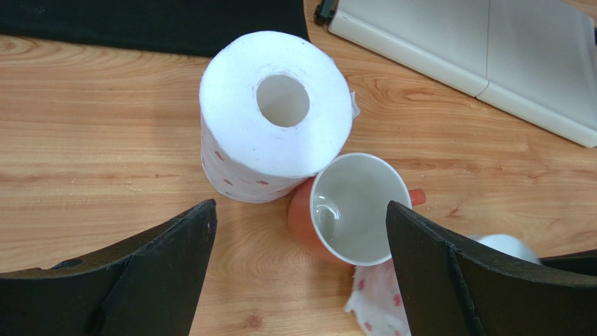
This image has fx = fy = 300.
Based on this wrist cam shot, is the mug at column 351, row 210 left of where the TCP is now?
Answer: nope
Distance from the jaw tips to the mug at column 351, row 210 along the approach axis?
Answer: 0.081 m
